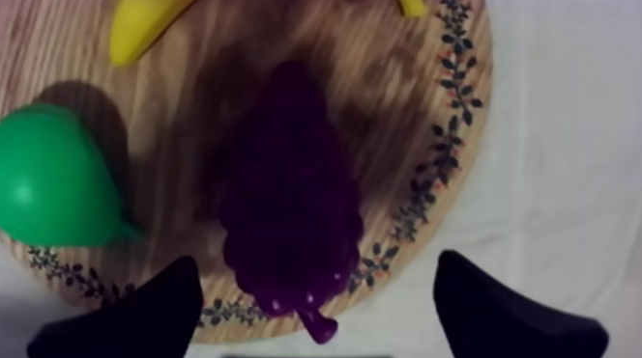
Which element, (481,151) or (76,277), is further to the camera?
(481,151)

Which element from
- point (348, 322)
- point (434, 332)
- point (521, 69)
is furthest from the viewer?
point (434, 332)

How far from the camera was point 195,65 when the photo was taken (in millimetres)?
165

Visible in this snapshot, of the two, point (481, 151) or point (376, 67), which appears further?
point (481, 151)

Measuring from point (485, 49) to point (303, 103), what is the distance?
0.107 meters

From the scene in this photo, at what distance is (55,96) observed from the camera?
0.151m

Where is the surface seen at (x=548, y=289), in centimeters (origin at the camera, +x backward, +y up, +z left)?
(-26.8, -9.5, -19.4)

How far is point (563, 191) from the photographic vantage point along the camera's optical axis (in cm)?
23.5

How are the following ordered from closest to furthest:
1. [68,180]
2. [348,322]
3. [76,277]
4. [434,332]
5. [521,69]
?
[68,180]
[76,277]
[521,69]
[348,322]
[434,332]

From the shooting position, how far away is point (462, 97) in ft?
0.615

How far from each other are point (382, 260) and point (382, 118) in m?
0.079

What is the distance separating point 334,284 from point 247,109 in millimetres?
90

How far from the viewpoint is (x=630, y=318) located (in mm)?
295

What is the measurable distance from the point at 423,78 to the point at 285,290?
0.123 m

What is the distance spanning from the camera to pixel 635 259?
28.8 cm

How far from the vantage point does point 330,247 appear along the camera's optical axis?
0.506 ft

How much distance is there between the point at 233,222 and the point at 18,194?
0.298ft

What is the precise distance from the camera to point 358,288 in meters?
0.208

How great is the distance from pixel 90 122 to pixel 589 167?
0.329 meters

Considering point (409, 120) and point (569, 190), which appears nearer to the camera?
point (409, 120)

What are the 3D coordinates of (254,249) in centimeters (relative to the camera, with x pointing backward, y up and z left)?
(-15.0, -2.9, 2.7)

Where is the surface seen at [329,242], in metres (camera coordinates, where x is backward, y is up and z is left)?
(-0.154, -0.026, -0.003)

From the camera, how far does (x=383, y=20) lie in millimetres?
173
